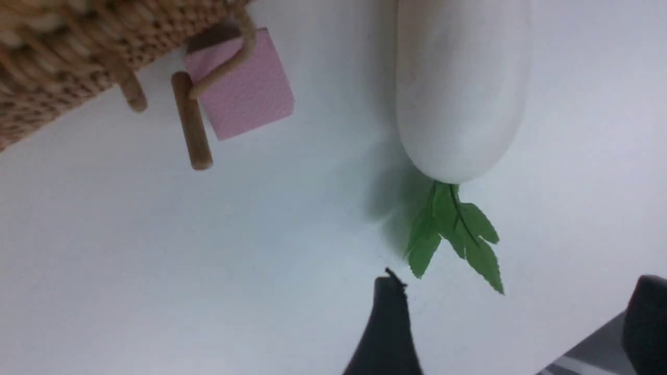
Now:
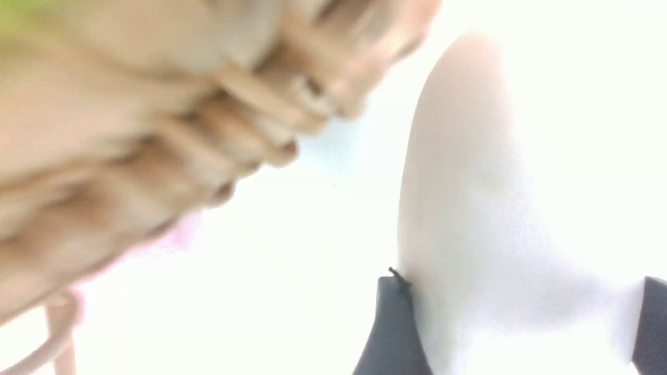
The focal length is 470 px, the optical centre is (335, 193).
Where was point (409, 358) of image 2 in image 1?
on the gripper
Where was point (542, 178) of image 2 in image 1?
out of view
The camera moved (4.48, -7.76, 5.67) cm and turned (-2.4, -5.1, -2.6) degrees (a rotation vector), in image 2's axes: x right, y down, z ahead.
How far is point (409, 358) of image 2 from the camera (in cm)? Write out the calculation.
Same point in image 1: it moves with the camera, so can't triangulate
Depth by eye ≈ 8.0 cm
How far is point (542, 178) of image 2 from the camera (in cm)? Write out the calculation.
Same point in image 1: out of view, so can't triangulate
Depth by eye ≈ 10.4 cm
